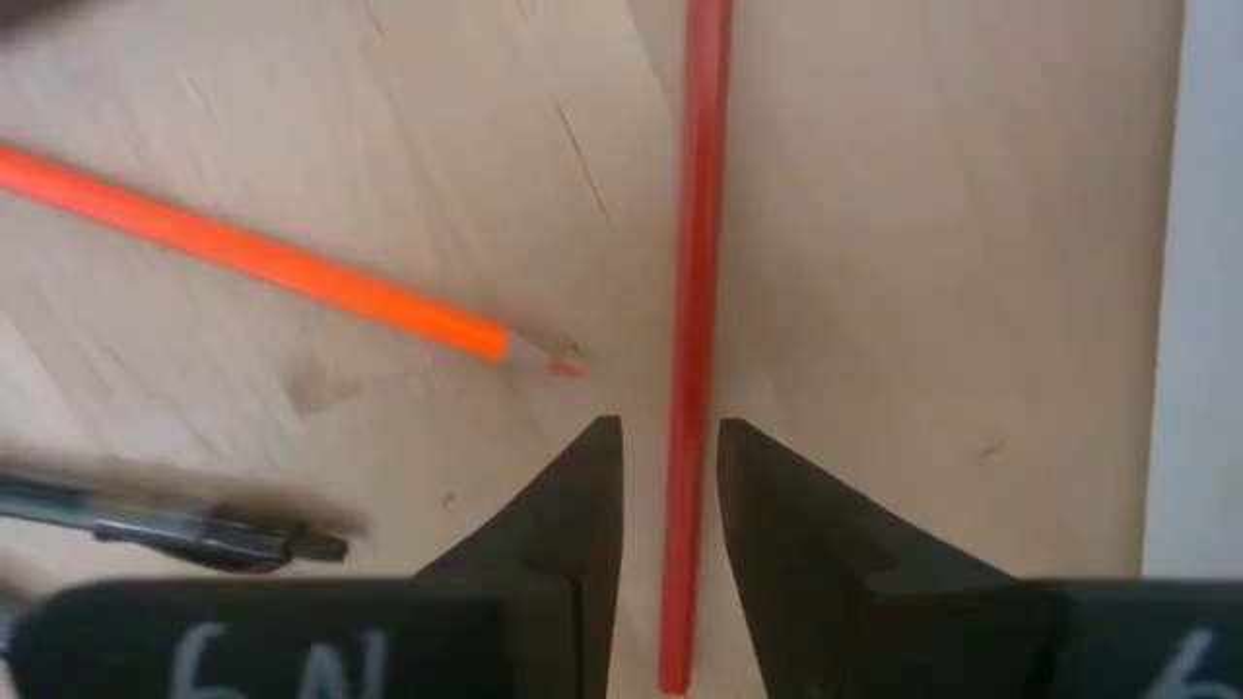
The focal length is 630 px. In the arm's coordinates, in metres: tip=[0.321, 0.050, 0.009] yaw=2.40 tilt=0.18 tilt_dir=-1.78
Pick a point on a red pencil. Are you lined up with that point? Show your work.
Red pencil: pixel (694, 292)
Where the gripper would land: (679, 419)
Offset right in the image ≈ 0.003 m
Offset up in the image ≈ 0.026 m
Image right, in the arm's axes = (cos(yaw), sin(yaw)) = (cos(2.40), sin(2.40)) = (-0.737, 0.675)
Image up, in the arm's axes = (-sin(yaw), cos(yaw)) = (-0.675, -0.737)
Move = offset right * image right + offset up * image up = 0.003 * (-0.737, 0.675) + 0.026 * (-0.675, -0.737) = (-0.020, -0.017) m
Target = tip + move = (0.321, 0.050) + (-0.020, -0.017) = (0.301, 0.033) m
Length of the move = sqrt((-0.020)^2 + (-0.017)^2) = 0.026 m
Lined up (within 0.02 m)? 0.026 >= 0.02, so no
